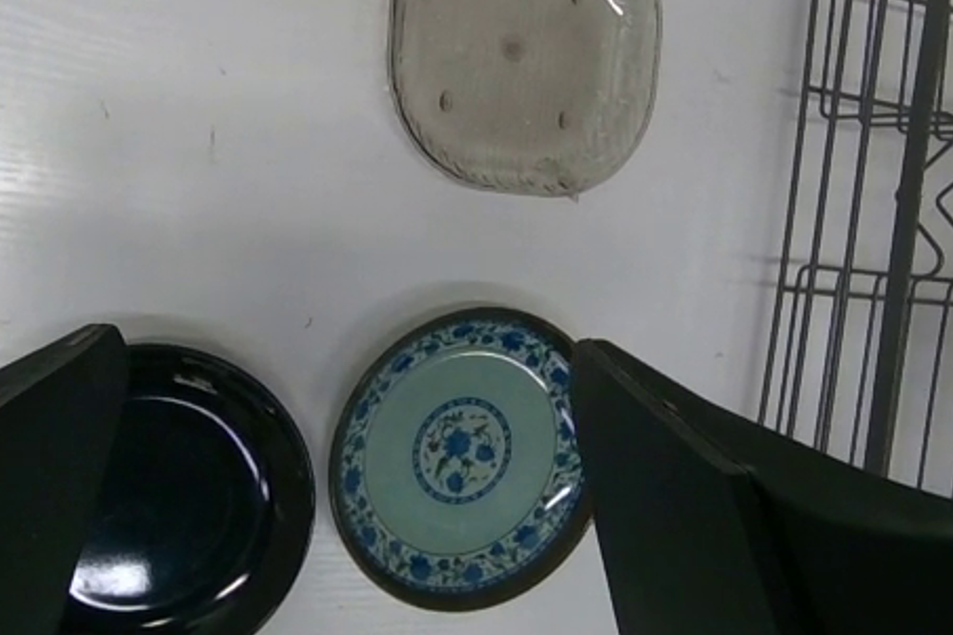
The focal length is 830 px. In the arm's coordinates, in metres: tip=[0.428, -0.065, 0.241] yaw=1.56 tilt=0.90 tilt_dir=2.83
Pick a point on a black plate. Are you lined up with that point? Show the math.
Black plate: pixel (205, 509)
Spot straight below the gripper: (182, 274)
Offset right in the picture ≈ 0.009 m
Offset up in the picture ≈ -0.104 m
Picture right, in the arm's axes = (cos(yaw), sin(yaw)) = (cos(1.56), sin(1.56)) = (0.011, 1.000)
Picture up, in the arm's axes = (-sin(yaw), cos(yaw)) = (-1.000, 0.011)
Move = offset right × picture right + offset up × picture up = 0.009 × (0.011, 1.000) + (-0.104) × (-1.000, 0.011) = (0.104, 0.008) m
Goal = tip + move = (0.428, -0.065) + (0.104, 0.008) = (0.532, -0.057) m
Length of the move = √(0.104² + 0.008²) = 0.104 m
Lined up (within 0.02 m)? 0.104 ≥ 0.02, so no
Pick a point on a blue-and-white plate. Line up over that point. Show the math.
Blue-and-white plate: pixel (457, 499)
Spot straight below the gripper: (182, 274)
Offset right in the picture ≈ 0.134 m
Offset up in the picture ≈ -0.114 m
Picture right, in the arm's axes = (cos(yaw), sin(yaw)) = (cos(1.56), sin(1.56)) = (0.011, 1.000)
Picture up, in the arm's axes = (-sin(yaw), cos(yaw)) = (-1.000, 0.011)
Move = offset right × picture right + offset up × picture up = 0.134 × (0.011, 1.000) + (-0.114) × (-1.000, 0.011) = (0.115, 0.133) m
Goal = tip + move = (0.428, -0.065) + (0.115, 0.133) = (0.543, 0.068) m
Length of the move = √(0.115² + 0.133²) = 0.176 m
Lined up before moving (within 0.02 m)? 0.176 ≥ 0.02, so no
